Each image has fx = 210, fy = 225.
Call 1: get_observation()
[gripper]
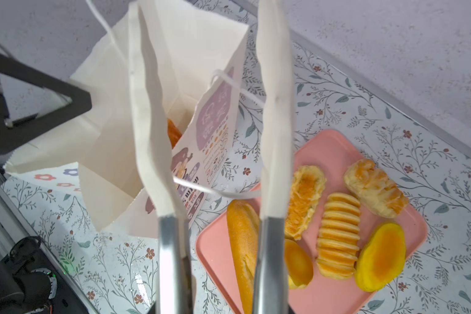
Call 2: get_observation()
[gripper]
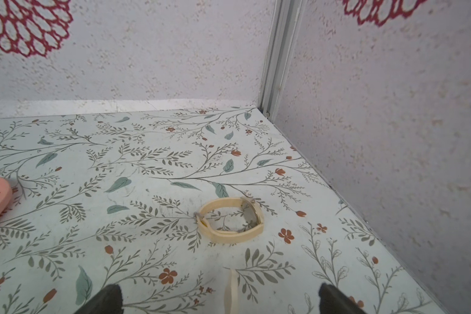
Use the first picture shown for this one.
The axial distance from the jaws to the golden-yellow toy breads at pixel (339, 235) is 21.6cm.
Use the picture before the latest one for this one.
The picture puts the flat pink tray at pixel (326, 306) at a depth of 36.9cm.
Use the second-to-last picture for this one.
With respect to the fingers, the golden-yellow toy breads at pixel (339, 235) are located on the right.
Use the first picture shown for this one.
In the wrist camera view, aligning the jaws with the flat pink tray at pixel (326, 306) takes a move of 19.2cm right and 26.9cm down.
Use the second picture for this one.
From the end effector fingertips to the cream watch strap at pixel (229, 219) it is 14.1cm.
